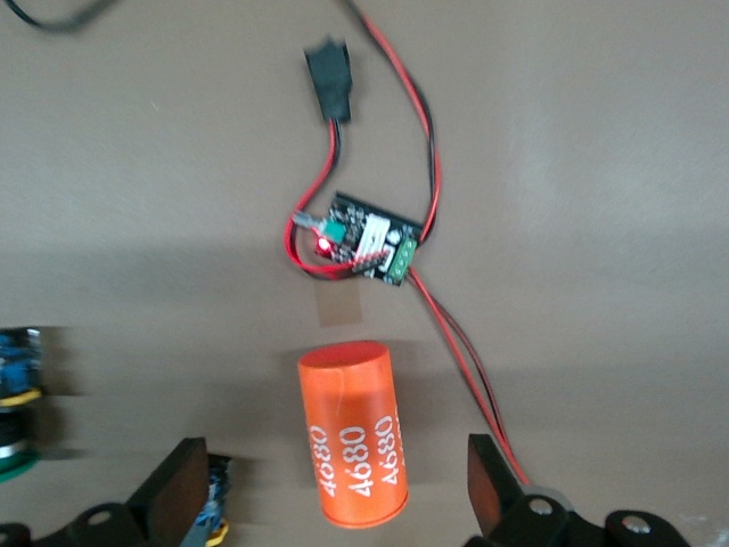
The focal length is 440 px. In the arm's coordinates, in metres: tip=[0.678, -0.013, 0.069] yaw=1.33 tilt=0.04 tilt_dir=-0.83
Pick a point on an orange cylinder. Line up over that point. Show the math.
Orange cylinder: at (347, 388)
Spot straight below the gripper: (347, 404)
Gap right in the picture ≈ 0.001 m
Gap up in the picture ≈ 0.008 m
Picture right, in the arm's axes = (cos(yaw), sin(yaw)) = (cos(1.33), sin(1.33)) = (0.238, 0.971)
Picture up, in the arm's axes = (-sin(yaw), cos(yaw)) = (-0.971, 0.238)
Move = gap right × picture right + gap up × picture up = 0.001 × (0.238, 0.971) + 0.008 × (-0.971, 0.238) = (-0.008, 0.003) m
Target = tip + move = (0.678, -0.013) + (-0.008, 0.003) = (0.670, -0.010) m
Length of the move = √((-0.008)² + 0.003²) = 0.009 m
Already lined up (within 0.02 m)? 0.009 < 0.02, so yes
